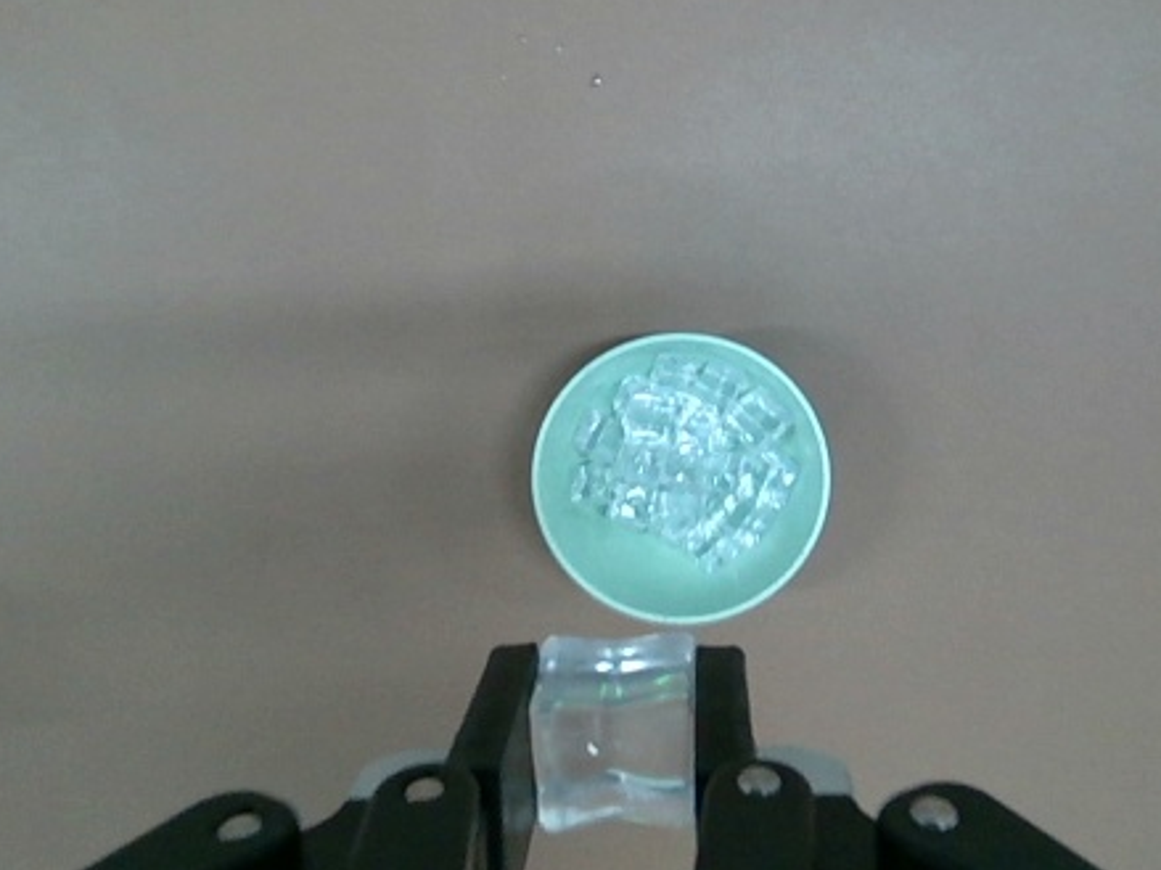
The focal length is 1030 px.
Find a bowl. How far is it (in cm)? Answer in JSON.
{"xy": [556, 485], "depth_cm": 46.8}
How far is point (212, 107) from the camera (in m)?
0.49
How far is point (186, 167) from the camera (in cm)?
49.7
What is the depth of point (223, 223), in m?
0.50
